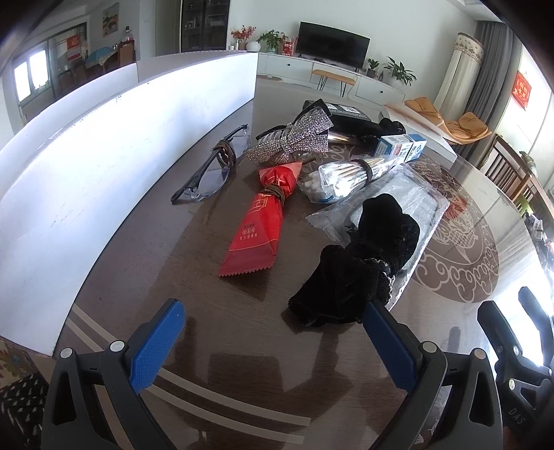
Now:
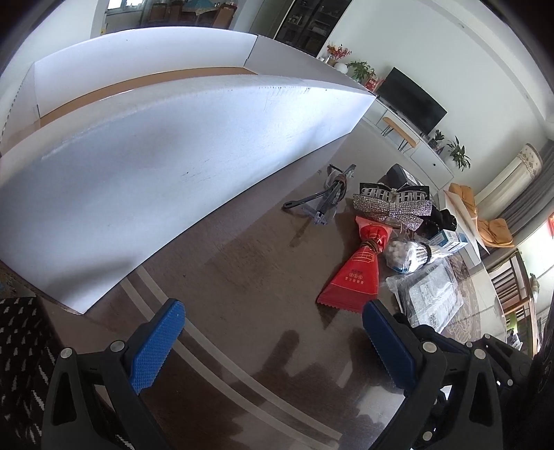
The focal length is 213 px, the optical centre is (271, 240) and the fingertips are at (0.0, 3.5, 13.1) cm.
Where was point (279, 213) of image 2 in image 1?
[171, 208]
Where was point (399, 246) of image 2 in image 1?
[316, 176]
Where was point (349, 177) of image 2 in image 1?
[247, 138]
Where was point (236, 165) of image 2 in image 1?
[98, 192]
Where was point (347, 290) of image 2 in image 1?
[243, 250]
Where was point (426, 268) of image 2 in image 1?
[374, 185]
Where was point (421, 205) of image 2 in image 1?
[315, 121]
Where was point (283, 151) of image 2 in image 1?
[153, 153]
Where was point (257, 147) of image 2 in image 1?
[108, 169]
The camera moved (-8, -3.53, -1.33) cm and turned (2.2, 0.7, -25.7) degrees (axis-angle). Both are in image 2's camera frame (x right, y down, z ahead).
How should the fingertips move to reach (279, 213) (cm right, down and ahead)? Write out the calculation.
Same point in image 1: (171, 208)
Lens distortion: too large to triangulate
Depth by eye ≈ 18.6 cm
Right of the camera = (x - centre x) * depth / focal length = (279 - 271) * 18.6 / 213 = 0.7 cm
Down from the camera = (y - centre y) * depth / focal length = (213 - 240) * 18.6 / 213 = -2.4 cm
Offset = (right, down, depth) - fingertips = (0.7, -2.4, 18.6) - (0.0, 3.5, 13.1) = (0.7, -5.9, 5.5) cm
Would the fingertips close on that exact spot? no
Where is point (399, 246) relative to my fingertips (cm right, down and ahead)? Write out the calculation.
Same point in image 1: (316, 176)
Lens distortion: too large to triangulate
Depth by eye ≈ 19.4 cm
Right of the camera ≈ 13.4 cm
Down from the camera ≈ 0.7 cm
Offset = (right, down, depth) - fingertips = (13.4, 0.7, 19.4) - (0.0, 3.5, 13.1) = (13.4, -2.8, 6.3) cm
Would the fingertips close on that exact spot? no
